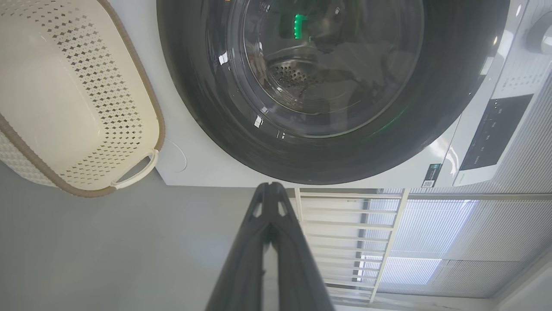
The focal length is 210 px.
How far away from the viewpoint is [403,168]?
415 millimetres

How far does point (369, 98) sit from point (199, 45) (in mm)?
281

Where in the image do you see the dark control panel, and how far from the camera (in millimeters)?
(496, 130), 357 millimeters

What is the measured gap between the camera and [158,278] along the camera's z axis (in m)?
0.558

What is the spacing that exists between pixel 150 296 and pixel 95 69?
1.784ft

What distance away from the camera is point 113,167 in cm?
36.8

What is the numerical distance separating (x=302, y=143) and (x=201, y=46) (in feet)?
0.758

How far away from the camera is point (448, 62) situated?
10.88 inches

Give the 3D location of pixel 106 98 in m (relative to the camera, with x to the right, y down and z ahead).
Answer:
(-0.325, -0.101, 0.398)

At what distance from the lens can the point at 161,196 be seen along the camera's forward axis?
1.928 ft

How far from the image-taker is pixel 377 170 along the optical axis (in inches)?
15.13

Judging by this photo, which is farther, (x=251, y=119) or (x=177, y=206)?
(x=177, y=206)

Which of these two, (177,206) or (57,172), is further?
(177,206)

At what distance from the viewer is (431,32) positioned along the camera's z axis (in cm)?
27.3

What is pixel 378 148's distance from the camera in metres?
0.368

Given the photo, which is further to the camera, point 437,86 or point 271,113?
point 271,113

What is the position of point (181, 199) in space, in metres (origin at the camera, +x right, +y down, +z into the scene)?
(-0.299, 0.156, 0.675)

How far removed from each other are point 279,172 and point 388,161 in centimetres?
20.1
